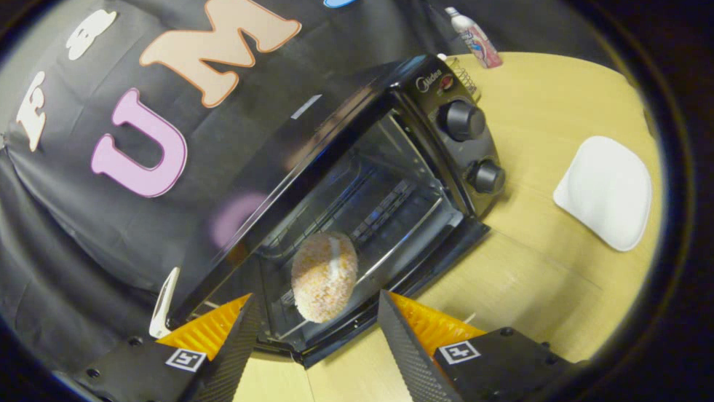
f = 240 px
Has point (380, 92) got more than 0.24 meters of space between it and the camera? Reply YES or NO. NO
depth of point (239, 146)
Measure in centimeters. 53.9 centimeters
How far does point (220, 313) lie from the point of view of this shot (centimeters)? 9.8 centimeters
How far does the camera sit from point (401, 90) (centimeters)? 13.3 centimeters
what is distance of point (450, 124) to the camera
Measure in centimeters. 15.6 centimeters
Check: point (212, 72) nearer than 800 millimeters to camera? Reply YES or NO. YES
